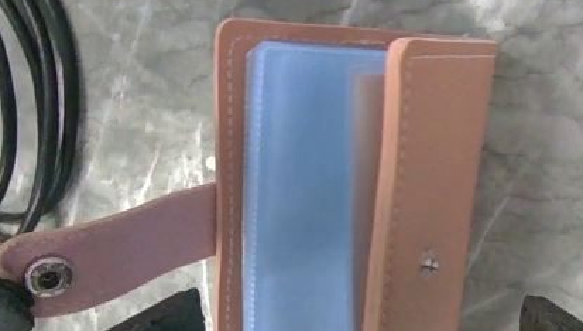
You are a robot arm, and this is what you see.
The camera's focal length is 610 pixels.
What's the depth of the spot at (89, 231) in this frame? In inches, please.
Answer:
6
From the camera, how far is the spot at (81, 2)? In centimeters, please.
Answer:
27
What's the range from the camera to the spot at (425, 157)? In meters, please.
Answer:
0.14
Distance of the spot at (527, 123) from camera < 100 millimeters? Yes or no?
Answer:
No
